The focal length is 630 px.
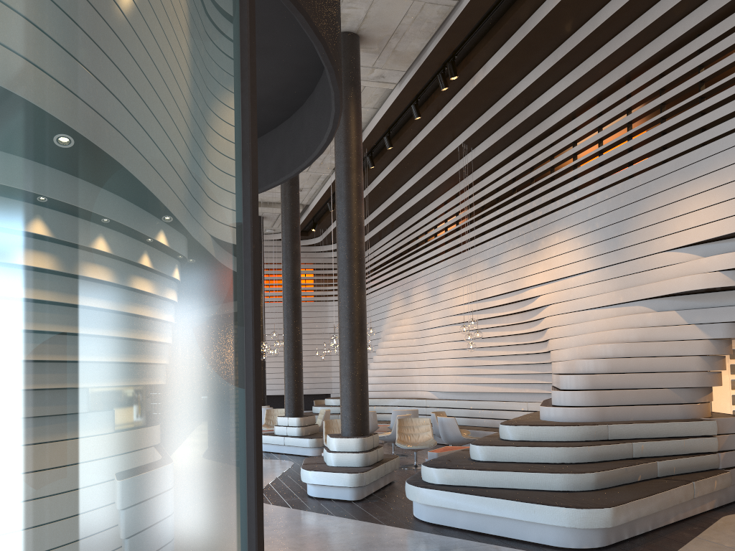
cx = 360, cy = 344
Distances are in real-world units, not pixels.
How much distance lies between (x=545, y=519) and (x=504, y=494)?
1.74 ft

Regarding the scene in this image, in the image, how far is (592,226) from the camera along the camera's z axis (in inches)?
348

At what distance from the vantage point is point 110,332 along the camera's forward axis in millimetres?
1083

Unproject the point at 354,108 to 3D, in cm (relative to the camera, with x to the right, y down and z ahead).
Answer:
(-7, -309, 830)

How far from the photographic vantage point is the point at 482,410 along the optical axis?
12817 millimetres

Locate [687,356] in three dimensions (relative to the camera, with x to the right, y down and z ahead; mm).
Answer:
(4089, 153, 7910)

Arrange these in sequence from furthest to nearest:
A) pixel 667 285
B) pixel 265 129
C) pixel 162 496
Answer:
1. pixel 667 285
2. pixel 265 129
3. pixel 162 496

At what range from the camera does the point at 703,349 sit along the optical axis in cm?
714

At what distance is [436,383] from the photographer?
14901 millimetres

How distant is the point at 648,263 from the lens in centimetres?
781

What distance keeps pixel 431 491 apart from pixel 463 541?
2.28 feet

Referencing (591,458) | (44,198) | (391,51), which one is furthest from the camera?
(391,51)

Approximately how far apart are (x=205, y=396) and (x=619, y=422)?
6495mm

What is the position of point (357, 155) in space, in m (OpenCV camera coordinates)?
(-0.03, -2.47, 8.28)

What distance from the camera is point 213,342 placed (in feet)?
4.14

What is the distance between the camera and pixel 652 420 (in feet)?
23.1

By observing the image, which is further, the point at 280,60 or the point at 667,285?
the point at 667,285

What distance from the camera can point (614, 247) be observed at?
331 inches

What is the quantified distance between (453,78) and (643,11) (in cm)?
271

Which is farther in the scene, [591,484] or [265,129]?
[591,484]

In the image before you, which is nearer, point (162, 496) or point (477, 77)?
point (162, 496)

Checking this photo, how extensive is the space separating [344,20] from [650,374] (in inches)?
226

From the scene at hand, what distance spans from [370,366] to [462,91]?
805 centimetres
